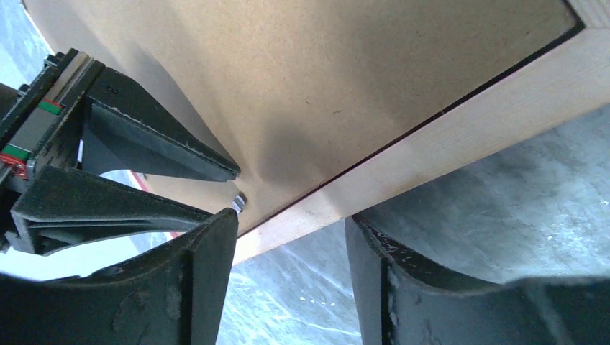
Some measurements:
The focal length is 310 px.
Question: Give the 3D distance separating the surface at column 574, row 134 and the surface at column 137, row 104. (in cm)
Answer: 16.9 cm.

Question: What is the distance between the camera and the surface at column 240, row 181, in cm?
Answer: 18.1 cm.

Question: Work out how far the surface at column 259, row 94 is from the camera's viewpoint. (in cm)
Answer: 14.0 cm.

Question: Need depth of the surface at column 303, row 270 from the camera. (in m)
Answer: 0.202 m.

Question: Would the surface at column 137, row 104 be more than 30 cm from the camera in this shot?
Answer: Nope.

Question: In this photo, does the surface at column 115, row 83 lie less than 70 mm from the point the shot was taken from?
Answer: Nope.

